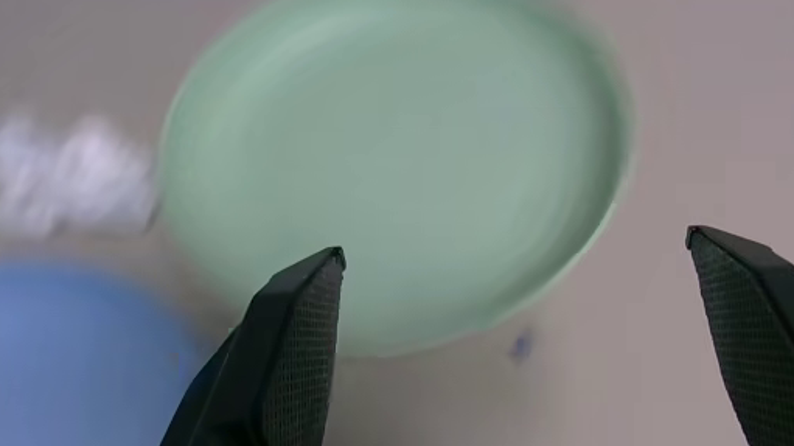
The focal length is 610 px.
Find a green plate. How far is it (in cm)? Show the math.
Position in the image: (400, 151)
Edges: (219, 291), (565, 19)
Size in the image = √((565 - 219)² + (291 - 19)²) = 440 px
True size ≈ 18.7 cm
Depth = focal length · true size / size in the image = 610 · 18.7 / 440 = 25.9 cm
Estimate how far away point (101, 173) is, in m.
0.262
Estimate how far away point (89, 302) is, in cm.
23.5
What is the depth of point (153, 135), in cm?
27.1
